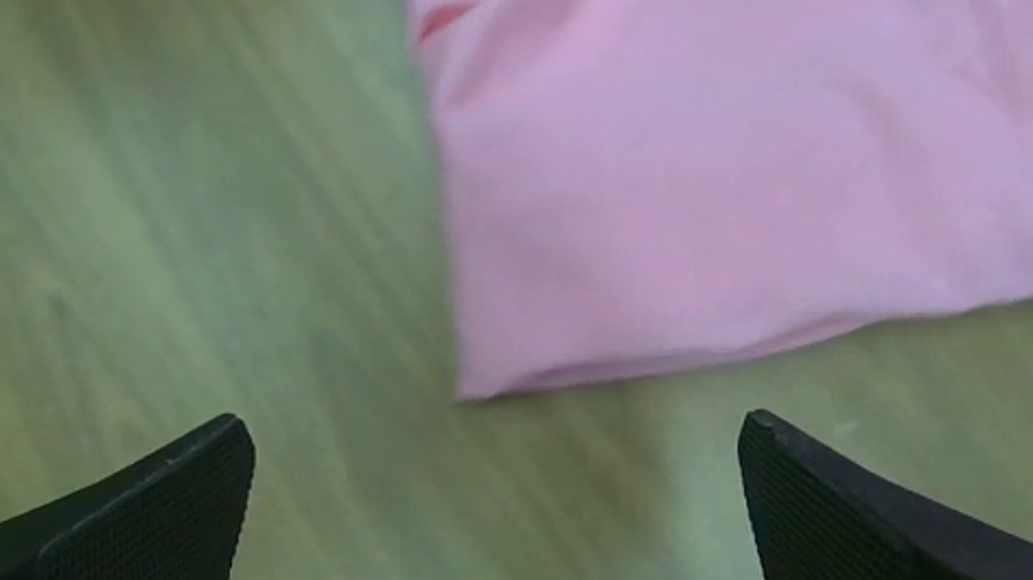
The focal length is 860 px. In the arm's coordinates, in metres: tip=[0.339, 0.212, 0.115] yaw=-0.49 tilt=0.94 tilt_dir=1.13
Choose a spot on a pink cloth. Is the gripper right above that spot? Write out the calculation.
Pink cloth: at (793, 64)
Spot straight below the gripper: (532, 408)
Gap right in the image ≈ 0.081 m
Gap up in the image ≈ 0.102 m
Image right, in the arm's axes = (cos(yaw), sin(yaw)) = (cos(-0.49), sin(-0.49)) = (0.882, -0.471)
Image up, in the arm's axes = (-sin(yaw), cos(yaw)) = (0.471, 0.882)
Move = gap right × image right + gap up × image up = 0.081 × (0.882, -0.471) + 0.102 × (0.471, 0.882) = (0.119, 0.052) m
Target = tip + move = (0.339, 0.212) + (0.119, 0.052) = (0.458, 0.264) m
Distance to move = √(0.119² + 0.052²) = 0.130 m
Lined up (within 0.02 m)? 0.130 ≥ 0.02, so no
